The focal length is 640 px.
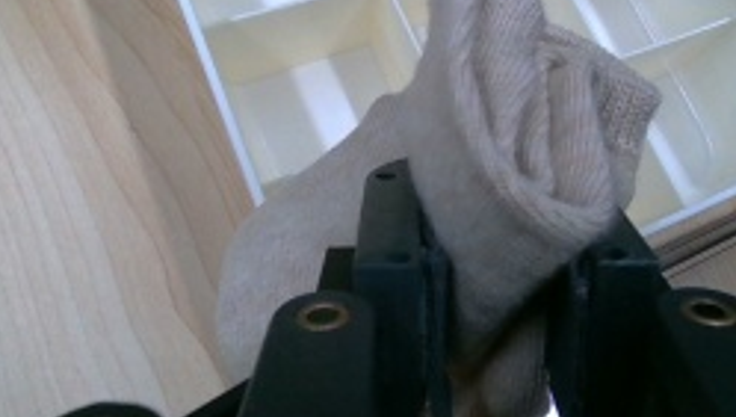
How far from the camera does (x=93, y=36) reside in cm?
25.8

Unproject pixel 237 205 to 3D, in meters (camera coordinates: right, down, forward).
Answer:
(-0.048, -0.002, 0.246)

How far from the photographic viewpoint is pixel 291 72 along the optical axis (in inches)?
10.18

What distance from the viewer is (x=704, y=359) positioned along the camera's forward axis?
60 mm

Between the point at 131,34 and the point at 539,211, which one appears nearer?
the point at 539,211

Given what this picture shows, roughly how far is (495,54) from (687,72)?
0.23 metres

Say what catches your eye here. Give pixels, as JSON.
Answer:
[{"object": "bunched beige sock", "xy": [503, 167]}]

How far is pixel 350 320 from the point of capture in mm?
67

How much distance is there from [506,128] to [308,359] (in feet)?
0.12

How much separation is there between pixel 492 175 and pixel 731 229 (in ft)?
0.75

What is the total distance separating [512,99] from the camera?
78mm

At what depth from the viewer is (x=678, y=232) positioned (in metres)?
0.26

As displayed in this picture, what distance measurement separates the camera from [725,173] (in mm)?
257

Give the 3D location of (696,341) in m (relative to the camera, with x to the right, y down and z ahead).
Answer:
(0.033, 0.013, 0.062)

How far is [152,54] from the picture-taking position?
25.8 centimetres

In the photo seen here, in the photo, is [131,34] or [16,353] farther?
[131,34]

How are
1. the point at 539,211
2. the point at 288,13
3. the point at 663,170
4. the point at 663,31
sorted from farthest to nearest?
1. the point at 663,31
2. the point at 663,170
3. the point at 288,13
4. the point at 539,211

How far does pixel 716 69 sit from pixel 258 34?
18.4 centimetres
